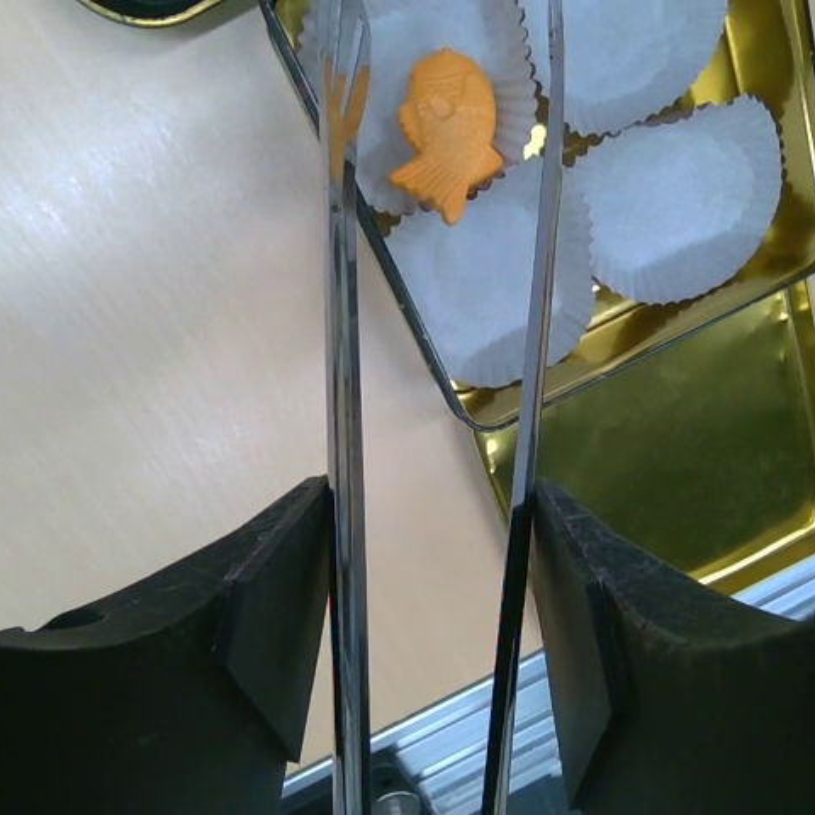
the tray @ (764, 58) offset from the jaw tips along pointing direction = 184 mm.
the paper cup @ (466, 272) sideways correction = 10 mm to the right.
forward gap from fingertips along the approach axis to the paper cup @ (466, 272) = 135 mm.
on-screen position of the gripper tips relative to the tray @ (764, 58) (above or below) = Below.
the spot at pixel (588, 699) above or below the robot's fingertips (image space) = Below.
